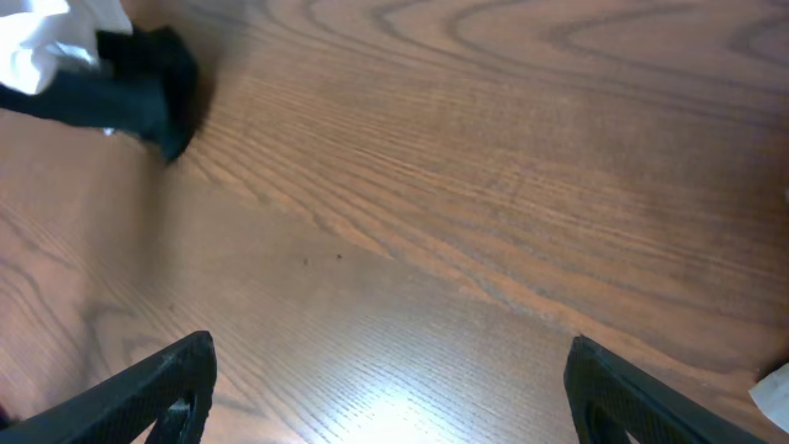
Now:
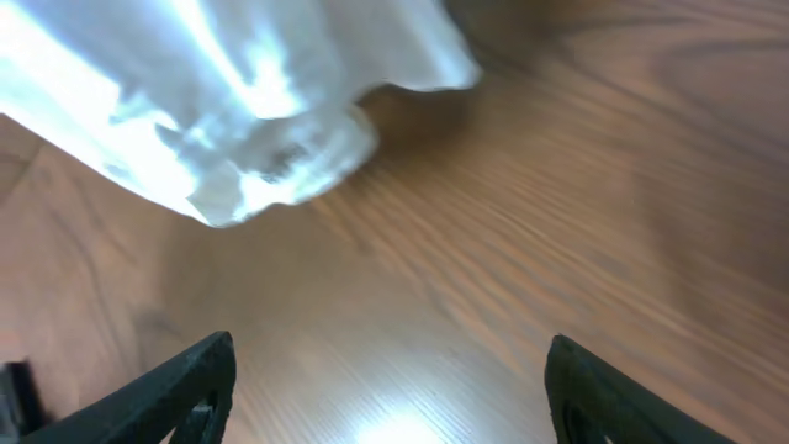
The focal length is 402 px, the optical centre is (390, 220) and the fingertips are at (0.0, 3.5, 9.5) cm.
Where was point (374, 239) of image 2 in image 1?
[269, 191]
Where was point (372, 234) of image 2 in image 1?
[269, 188]
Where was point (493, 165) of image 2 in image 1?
[332, 111]
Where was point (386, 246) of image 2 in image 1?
[280, 193]
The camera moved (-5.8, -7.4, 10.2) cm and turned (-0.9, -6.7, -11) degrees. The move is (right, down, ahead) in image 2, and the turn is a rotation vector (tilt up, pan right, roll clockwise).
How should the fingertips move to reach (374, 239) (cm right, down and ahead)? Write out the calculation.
In image 1: (269, 191)
Lens distortion: small
Corrected for the turn = (269, 191) rotated by (0.9, 6.7, 11) degrees = (326, 168)
Parallax in y = 168 − 239 = -71 px
Pixels from centre = 168 − 220 = -52 px
Depth = (focal length × move down − pixels from centre × move ahead) / parallax = (402 × (-7.4) − (-52) × 10.2) / (-71) = (-2974.8 − (-530.4)) / (-71) = -2444.4 / (-71) = 34.4 cm
Right of the camera = (x − centre x) × depth / focal length = (374 − 390) × 34.4 / 402 = -1.4 cm
Down from the camera = (y − centre y) × depth / focal length = (239 − 220) × 34.4 / 402 = 1.6 cm
From the fingertips = (right, down, depth) − fingertips = (-1.4, 1.6, 34.4) − (0.0, 3.5, 9.5) = (-1.4, -1.9, 24.9) cm
Between the fingers? no
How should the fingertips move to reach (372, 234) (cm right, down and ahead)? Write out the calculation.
In image 1: (269, 188)
Lens distortion: small
Corrected for the turn = (269, 188) rotated by (0.9, 6.7, 11) degrees = (327, 165)
Parallax in y = 165 − 234 = -69 px
Pixels from centre = 165 − 220 = -55 px
Depth = (focal length × move down − pixels from centre × move ahead) / parallax = (402 × (-7.4) − (-55) × 10.2) / (-69) = (-2974.8 − (-561)) / (-69) = -2413.8 / (-69) = 35.0 cm
Right of the camera = (x − centre x) × depth / focal length = (372 − 390) × 35.0 / 402 = -1.6 cm
Down from the camera = (y − centre y) × depth / focal length = (234 − 220) × 35.0 / 402 = 1.2 cm
From the fingertips = (right, down, depth) − fingertips = (-1.6, 1.2, 35.0) − (0.0, 3.5, 9.5) = (-1.6, -2.3, 25.5) cm
Between the fingers? no
